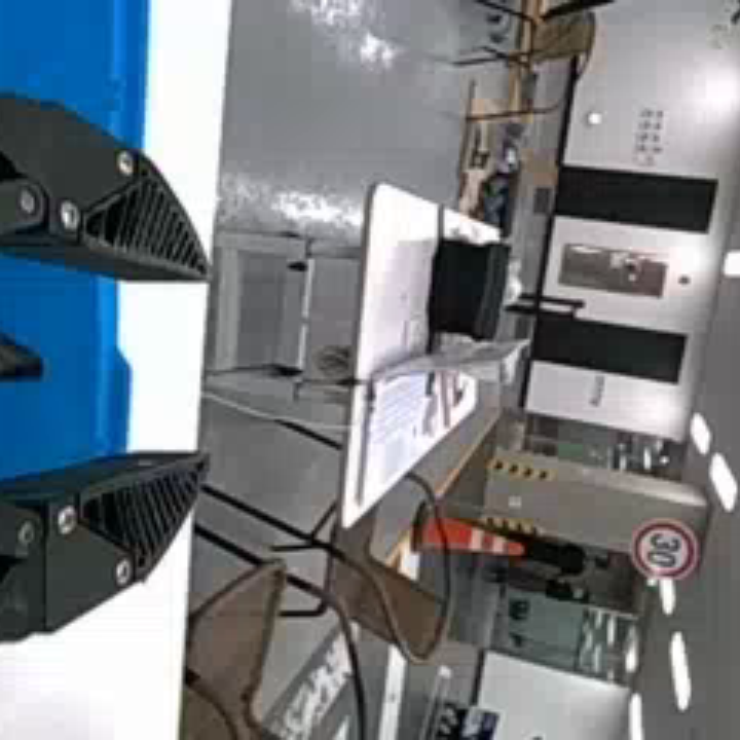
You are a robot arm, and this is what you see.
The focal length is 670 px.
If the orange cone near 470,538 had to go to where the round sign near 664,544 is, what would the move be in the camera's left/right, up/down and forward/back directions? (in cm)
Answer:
145.0 centimetres right, 4.6 centimetres down, 1.8 centimetres back
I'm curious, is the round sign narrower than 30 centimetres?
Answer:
Nope
